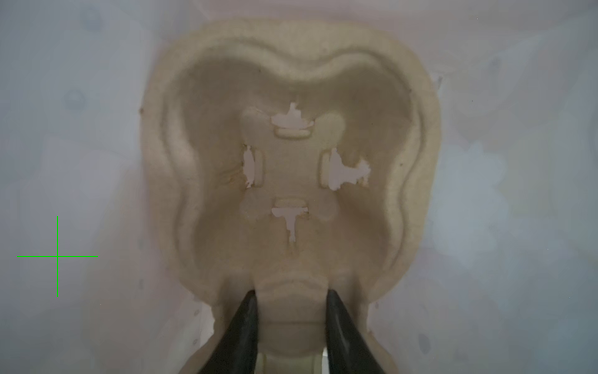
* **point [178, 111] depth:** 6.8 cm
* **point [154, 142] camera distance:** 6.7 cm
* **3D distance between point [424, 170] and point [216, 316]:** 9.8 cm
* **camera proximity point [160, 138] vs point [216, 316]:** Point [160, 138]
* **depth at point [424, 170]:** 7.7 cm
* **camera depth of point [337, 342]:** 7.1 cm
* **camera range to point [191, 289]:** 8.6 cm
